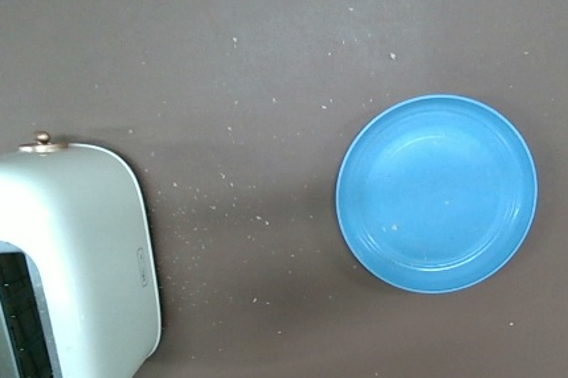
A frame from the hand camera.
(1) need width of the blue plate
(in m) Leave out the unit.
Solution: 0.198
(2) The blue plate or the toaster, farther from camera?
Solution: blue plate
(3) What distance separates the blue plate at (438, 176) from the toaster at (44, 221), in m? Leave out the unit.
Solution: 0.343
